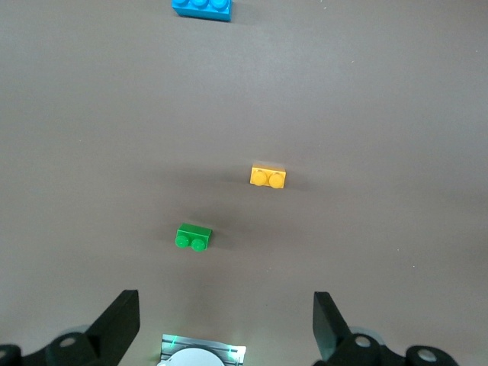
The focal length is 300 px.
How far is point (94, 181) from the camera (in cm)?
60.2
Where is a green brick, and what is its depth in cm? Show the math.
Pixel: (191, 235)
Endpoints: (177, 234), (208, 241)
Apparent span = sqrt((208 - 177)^2 + (241 - 234)^2) = 32 px
True span: about 6.3 cm
Depth = focal length * true span / apparent span = 300 * 6.3 / 32 = 59.1 cm
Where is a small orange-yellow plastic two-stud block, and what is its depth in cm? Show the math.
Pixel: (263, 175)
Endpoints: (251, 174), (284, 179)
Apparent span = sqrt((284 - 251)^2 + (179 - 174)^2) = 33 px
True span: about 6.3 cm
Depth = focal length * true span / apparent span = 300 * 6.3 / 33 = 57.3 cm
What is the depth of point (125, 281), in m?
0.665
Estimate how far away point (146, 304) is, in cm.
68.0
